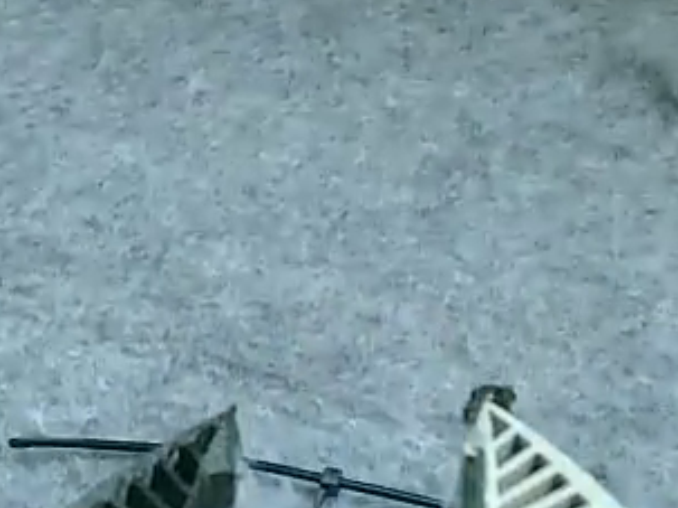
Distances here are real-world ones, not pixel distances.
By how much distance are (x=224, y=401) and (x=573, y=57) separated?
0.131 metres

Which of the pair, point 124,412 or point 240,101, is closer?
point 124,412

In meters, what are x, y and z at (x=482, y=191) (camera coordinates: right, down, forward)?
(0.036, -0.016, 0.256)

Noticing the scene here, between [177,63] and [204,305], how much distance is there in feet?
0.266

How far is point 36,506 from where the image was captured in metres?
0.223

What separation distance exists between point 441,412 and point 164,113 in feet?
0.385

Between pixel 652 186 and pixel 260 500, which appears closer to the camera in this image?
pixel 260 500

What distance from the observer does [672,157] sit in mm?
256

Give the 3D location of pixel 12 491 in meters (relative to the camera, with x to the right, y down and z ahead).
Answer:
(-0.075, 0.054, 0.226)

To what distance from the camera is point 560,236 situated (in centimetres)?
24.7

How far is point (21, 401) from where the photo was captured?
238mm

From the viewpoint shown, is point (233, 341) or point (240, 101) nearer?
point (233, 341)

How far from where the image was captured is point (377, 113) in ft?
0.896

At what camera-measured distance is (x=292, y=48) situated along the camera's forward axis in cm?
28.8

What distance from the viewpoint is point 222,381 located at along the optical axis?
23.5 cm

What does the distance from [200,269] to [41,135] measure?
0.068 metres

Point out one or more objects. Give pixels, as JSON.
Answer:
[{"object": "thin black tie", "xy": [323, 480]}]

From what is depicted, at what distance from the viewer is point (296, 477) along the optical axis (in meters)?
0.218
